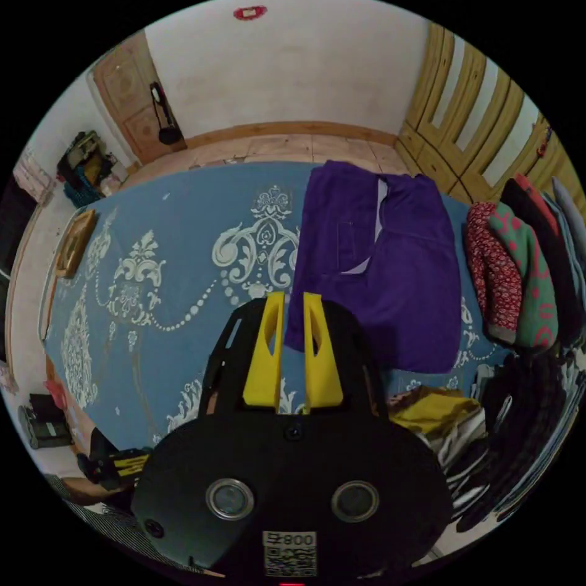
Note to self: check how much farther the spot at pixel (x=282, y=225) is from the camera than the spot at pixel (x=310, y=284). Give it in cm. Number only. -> 9.2
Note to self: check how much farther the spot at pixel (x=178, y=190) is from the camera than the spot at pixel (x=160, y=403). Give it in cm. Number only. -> 18.1
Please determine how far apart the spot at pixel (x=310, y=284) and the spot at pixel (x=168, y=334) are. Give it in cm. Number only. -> 31.5
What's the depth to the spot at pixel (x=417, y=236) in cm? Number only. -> 28.4
